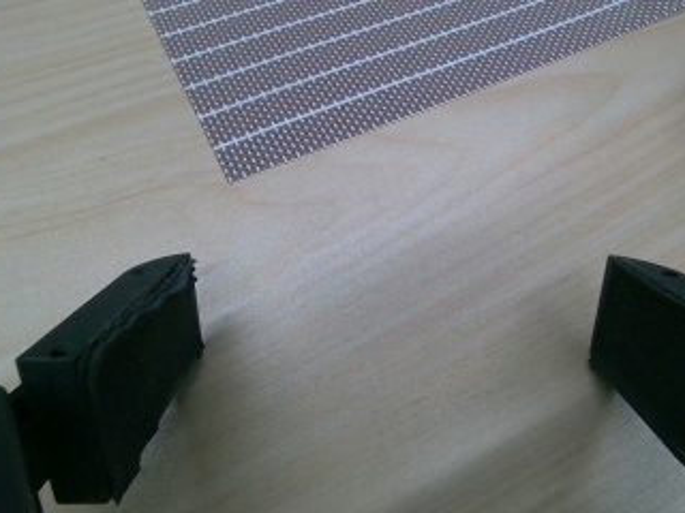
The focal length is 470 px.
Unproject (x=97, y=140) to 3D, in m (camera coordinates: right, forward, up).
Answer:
(-0.067, 0.129, 0.032)

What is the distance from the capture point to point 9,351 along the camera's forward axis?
0.102 m

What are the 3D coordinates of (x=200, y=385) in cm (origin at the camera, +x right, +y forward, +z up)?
(-2.9, 9.7, -2.7)

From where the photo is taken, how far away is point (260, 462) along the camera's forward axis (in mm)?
90

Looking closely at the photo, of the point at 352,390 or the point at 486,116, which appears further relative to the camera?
the point at 486,116

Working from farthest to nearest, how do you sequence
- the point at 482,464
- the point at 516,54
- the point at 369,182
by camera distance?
1. the point at 516,54
2. the point at 369,182
3. the point at 482,464

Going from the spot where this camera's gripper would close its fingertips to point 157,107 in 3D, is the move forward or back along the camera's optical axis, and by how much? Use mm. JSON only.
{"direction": "forward", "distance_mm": 21}

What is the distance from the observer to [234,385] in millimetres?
97

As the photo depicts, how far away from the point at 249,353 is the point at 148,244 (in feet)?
0.125

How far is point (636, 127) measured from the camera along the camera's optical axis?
12.6 cm

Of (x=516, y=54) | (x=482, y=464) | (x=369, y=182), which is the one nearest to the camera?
(x=482, y=464)

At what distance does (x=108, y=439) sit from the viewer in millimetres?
64

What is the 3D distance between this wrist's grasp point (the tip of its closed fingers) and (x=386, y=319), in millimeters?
13

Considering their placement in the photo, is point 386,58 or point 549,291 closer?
point 549,291

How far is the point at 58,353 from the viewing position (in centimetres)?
6.2

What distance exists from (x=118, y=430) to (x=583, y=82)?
14.5cm

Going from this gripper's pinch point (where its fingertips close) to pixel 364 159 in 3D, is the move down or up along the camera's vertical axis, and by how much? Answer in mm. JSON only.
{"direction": "up", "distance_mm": 33}

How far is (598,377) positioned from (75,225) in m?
0.126

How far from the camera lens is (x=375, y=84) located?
136 millimetres

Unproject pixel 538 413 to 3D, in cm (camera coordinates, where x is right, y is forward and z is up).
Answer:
(4.0, 9.3, -3.2)

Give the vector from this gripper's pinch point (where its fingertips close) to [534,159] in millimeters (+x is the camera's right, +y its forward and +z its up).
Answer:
(38, 9, 34)

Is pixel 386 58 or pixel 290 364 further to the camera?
pixel 386 58

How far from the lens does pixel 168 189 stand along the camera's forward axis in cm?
12.1

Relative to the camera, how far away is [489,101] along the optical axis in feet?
0.431

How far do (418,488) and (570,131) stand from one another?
0.100m

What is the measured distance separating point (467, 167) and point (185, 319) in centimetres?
7.9
